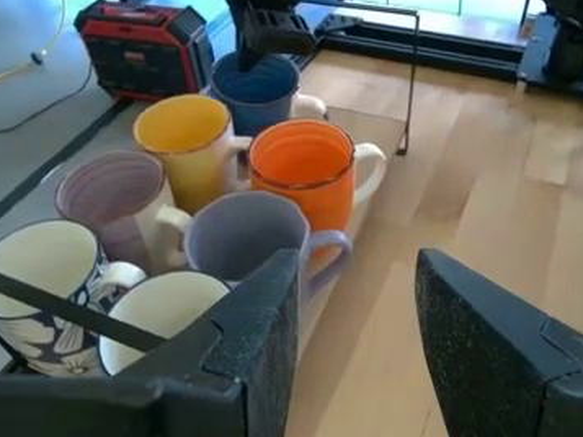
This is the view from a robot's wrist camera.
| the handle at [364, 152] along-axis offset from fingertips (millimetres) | 329 |
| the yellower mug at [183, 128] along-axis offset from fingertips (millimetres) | 375 |
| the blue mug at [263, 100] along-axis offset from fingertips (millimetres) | 416 |
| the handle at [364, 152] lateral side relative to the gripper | right |
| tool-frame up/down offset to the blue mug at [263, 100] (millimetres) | down: 51 |
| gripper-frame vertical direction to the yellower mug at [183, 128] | down |
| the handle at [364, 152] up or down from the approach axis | down |
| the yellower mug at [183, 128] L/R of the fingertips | left |
